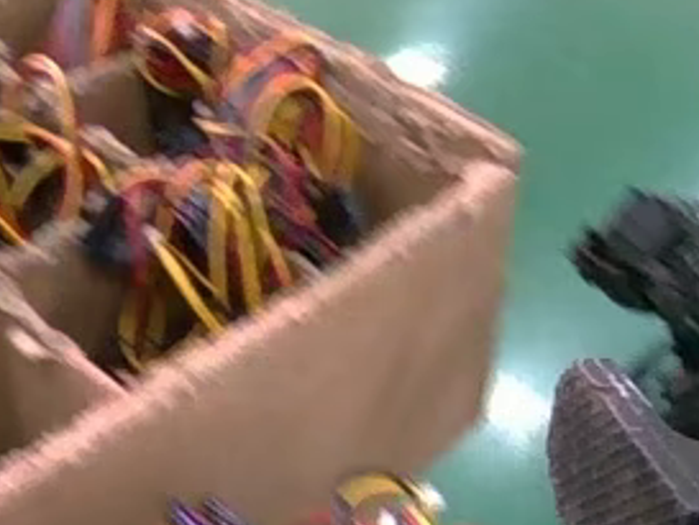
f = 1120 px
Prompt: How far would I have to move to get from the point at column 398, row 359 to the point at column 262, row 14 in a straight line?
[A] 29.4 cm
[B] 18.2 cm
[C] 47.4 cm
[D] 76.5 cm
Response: B

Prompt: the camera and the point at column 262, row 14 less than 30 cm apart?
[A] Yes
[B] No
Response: B

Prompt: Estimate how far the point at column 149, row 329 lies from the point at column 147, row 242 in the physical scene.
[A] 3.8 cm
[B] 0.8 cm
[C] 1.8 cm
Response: A

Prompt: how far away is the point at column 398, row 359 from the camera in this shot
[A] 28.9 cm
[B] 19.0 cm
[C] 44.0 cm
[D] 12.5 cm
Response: C

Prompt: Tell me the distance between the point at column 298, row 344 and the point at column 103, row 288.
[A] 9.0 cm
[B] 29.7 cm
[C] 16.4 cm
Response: A

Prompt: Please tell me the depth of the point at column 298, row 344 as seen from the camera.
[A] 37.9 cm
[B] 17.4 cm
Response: A

